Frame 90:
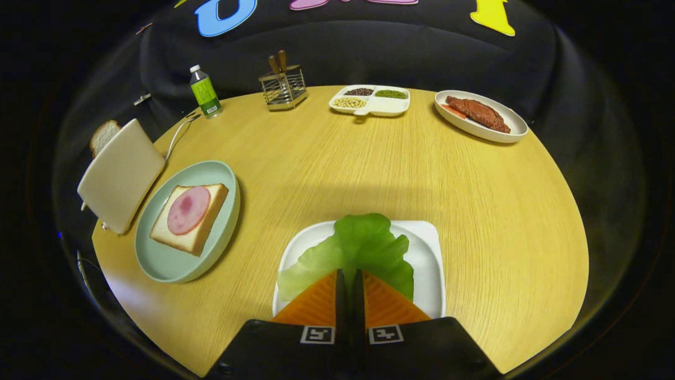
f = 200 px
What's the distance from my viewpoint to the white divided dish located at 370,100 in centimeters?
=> 36.7 cm
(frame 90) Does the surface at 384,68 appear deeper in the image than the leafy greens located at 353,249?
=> yep
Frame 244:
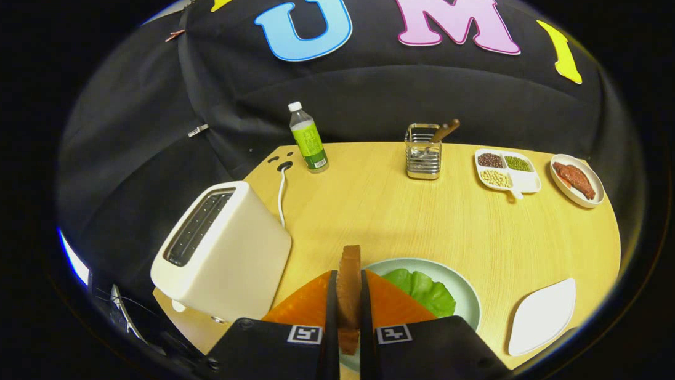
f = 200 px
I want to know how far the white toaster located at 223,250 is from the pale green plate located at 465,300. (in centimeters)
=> 30.1 cm
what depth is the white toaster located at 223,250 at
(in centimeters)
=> 19.1 cm
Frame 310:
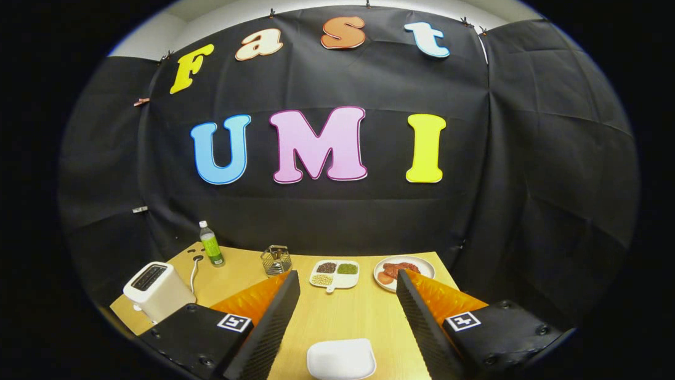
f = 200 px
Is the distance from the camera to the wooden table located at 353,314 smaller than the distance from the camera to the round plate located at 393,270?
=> yep
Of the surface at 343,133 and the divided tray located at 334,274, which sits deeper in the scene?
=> the surface at 343,133
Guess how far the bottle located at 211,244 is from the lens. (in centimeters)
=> 63.2 cm
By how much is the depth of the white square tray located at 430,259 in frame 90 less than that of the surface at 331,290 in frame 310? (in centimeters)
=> 38.1 cm
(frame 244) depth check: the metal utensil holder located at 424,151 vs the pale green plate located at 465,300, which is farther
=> the metal utensil holder
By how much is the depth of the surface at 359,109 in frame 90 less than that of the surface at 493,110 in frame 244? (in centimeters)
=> 6.4 cm
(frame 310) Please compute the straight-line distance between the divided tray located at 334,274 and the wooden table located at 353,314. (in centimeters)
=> 19.4 cm
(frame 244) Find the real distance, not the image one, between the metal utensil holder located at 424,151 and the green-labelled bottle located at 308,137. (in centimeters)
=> 27.2 cm
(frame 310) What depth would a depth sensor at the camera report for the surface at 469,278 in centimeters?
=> 79.8 cm
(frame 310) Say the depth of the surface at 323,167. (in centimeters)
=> 74.9 cm
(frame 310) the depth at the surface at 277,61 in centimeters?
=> 65.8 cm
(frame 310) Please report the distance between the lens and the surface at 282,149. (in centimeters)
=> 73.7 cm
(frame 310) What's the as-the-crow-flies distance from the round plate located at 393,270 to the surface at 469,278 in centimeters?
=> 60.4 cm
